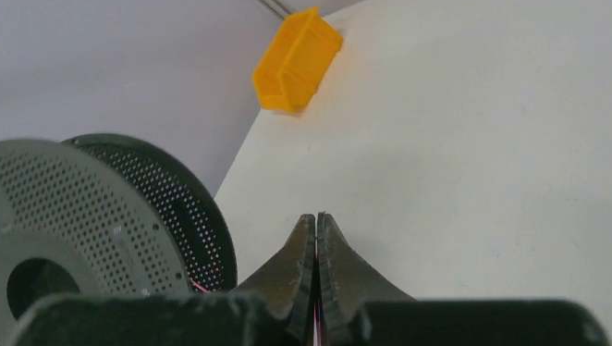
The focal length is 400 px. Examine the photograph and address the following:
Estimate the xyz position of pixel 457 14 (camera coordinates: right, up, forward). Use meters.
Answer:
(0.197, 0.206, 0.509)

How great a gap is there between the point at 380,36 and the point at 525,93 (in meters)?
0.308

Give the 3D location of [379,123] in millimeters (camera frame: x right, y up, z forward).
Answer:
(98, 65, 524)

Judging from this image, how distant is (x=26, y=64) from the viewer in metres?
0.682

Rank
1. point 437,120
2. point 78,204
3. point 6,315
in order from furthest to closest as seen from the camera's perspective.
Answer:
point 437,120 > point 6,315 > point 78,204

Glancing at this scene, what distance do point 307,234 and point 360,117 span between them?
46.4cm

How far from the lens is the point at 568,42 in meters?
0.362

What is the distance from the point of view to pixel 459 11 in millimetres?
507

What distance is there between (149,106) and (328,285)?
79.7cm

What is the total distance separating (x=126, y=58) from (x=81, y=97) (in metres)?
0.108

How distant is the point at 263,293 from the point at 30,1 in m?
0.808

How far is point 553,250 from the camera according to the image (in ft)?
0.945

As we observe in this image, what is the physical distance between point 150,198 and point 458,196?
0.889 feet

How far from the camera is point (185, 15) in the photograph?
2.670 feet

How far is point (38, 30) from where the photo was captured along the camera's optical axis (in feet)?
2.248

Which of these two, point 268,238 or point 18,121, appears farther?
point 18,121

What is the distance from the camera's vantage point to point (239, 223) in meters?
0.685

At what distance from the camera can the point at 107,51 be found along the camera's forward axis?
74.6 centimetres

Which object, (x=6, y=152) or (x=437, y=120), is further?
(x=437, y=120)

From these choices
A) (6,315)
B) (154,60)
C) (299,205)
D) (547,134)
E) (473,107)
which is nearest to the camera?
(6,315)

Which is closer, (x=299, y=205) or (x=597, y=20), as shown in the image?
(x=597, y=20)

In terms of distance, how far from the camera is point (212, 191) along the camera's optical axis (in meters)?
0.879

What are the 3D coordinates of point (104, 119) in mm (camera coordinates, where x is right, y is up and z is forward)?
(-376, 99, 756)
